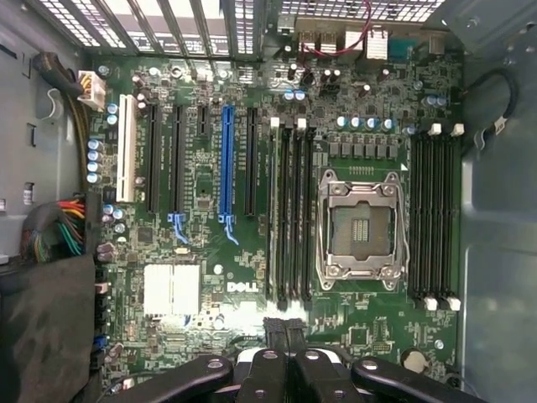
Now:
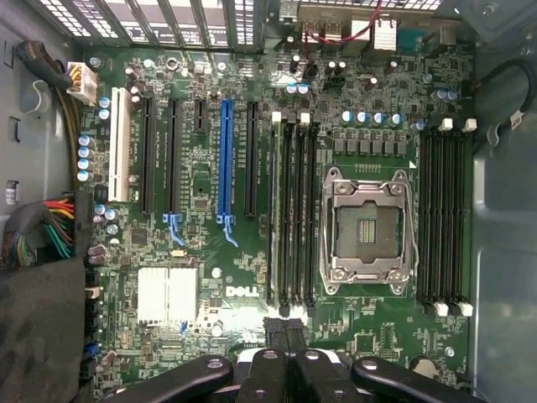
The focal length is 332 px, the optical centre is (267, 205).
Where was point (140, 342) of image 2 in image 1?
[146, 334]
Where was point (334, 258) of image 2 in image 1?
[329, 255]
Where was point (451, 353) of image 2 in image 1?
[441, 346]
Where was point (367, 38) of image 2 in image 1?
[360, 48]
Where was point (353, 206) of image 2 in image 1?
[347, 207]
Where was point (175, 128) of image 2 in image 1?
[179, 133]
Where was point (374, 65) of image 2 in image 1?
[368, 73]
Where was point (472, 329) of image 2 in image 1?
[461, 323]
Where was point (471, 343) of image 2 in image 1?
[459, 336]
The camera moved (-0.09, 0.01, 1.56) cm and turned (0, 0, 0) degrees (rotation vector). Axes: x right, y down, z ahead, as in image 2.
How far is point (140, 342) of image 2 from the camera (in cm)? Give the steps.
Same point in image 1: (146, 334)
Lens distortion: small
Corrected for the turn = (146, 334) rotated by (0, 0, 0) degrees = (146, 334)
Disparity in y = 334 − 342 = -8 px, too small to triangulate
Depth by eye ≈ 26.5 cm
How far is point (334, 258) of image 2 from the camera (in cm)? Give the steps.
Same point in image 1: (329, 255)
Lens distortion: small
Corrected for the turn = (329, 255) rotated by (0, 0, 0) degrees = (329, 255)
Disparity in x = 329 − 334 = -5 px, too small to triangulate
Depth by eye ≈ 27.1 cm
